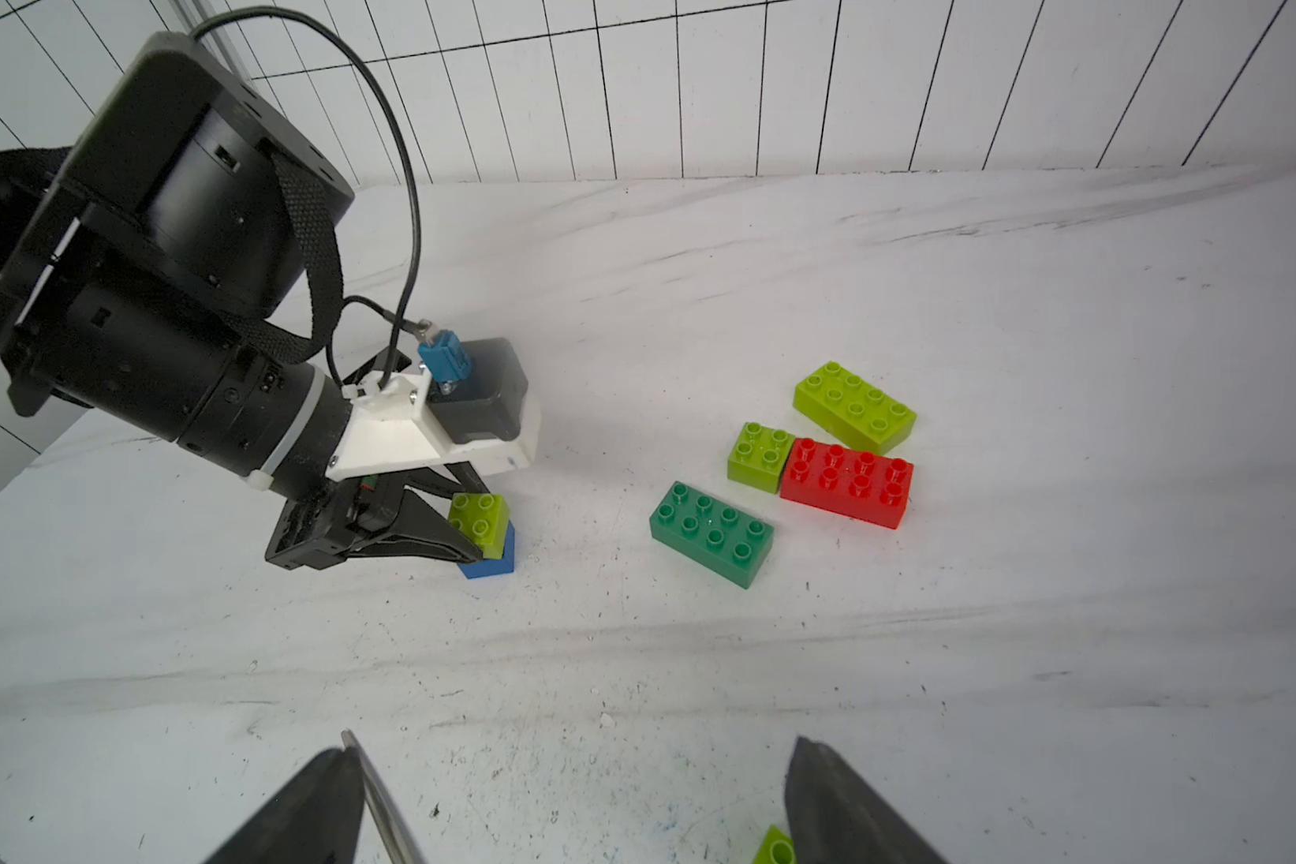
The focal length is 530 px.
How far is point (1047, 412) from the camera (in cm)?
32.3
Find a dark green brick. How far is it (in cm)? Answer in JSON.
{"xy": [712, 533], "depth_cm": 30.2}
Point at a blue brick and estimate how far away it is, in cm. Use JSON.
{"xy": [490, 566], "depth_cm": 33.2}
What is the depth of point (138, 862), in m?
0.284
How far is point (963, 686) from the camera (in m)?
0.250
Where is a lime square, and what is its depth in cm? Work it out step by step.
Location: (759, 455)
Endpoints: (749, 486), (768, 427)
Apparent size = √((768 - 749)² + (486 - 427)²) = 62 px
Physical size ≈ 3.7 cm
Distance from the camera = focal length × physical size / apparent size = 530 × 3.7 / 62 = 31.6 cm
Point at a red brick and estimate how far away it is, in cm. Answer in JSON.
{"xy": [848, 483], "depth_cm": 30.4}
